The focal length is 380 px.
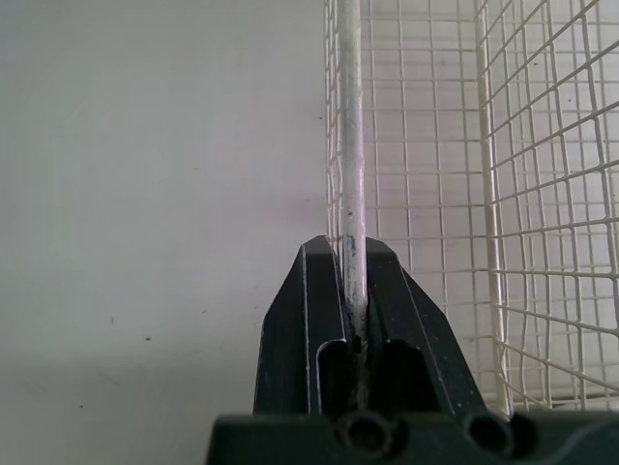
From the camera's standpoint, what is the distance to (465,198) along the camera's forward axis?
177mm

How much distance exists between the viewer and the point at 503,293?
0.172 m

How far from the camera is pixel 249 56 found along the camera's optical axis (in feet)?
0.597

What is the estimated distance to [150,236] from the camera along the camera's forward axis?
175 millimetres

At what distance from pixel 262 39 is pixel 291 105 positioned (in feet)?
0.117

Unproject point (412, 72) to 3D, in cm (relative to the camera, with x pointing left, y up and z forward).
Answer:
(-5.1, 7.6, 18.3)

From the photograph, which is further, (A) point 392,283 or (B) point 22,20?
(B) point 22,20

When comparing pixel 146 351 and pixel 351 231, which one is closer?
pixel 351 231

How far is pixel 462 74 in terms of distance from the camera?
0.182 metres

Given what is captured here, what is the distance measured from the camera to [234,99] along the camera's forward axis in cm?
18.0

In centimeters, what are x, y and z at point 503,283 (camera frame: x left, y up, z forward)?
(-9.1, -2.5, 17.2)

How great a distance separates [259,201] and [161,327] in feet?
0.240

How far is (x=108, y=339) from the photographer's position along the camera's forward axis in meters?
0.171

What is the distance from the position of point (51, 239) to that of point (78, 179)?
30 millimetres

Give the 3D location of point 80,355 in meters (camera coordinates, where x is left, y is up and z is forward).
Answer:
(0.103, -0.058, 0.170)

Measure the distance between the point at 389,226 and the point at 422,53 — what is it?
0.086 metres

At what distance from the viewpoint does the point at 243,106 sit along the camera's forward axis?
18.0 centimetres

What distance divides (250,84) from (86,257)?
0.111 m

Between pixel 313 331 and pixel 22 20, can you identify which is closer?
pixel 313 331

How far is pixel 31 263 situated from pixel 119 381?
68 mm

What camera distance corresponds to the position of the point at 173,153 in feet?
0.583
